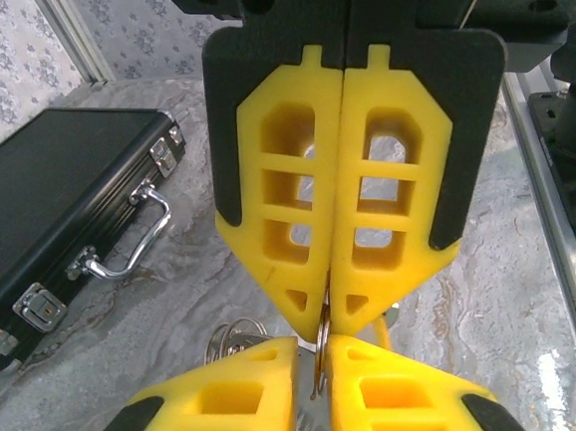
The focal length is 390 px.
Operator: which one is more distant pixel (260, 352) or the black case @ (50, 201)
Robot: the black case @ (50, 201)
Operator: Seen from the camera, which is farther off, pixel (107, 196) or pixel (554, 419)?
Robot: pixel (107, 196)
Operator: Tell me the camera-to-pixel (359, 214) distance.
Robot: about 0.078 metres
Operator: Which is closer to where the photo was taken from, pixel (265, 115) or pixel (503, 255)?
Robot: pixel (265, 115)
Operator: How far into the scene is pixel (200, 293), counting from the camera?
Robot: about 0.344 metres
